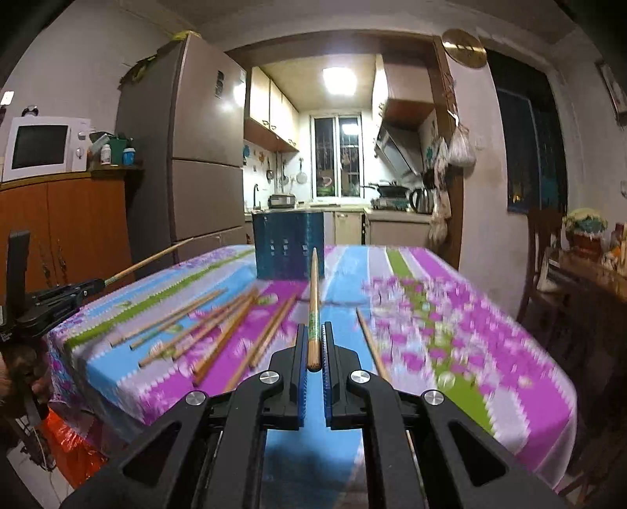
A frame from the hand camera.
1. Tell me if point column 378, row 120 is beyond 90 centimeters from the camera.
Yes
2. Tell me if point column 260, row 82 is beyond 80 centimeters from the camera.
Yes
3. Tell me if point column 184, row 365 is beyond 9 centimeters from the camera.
Yes
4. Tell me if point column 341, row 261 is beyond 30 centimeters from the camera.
Yes
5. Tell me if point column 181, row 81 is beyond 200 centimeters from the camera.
No
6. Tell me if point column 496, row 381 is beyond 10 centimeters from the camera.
Yes
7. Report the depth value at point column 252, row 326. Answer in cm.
30.5 centimeters
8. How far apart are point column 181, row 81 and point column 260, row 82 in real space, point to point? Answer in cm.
151.7 centimeters
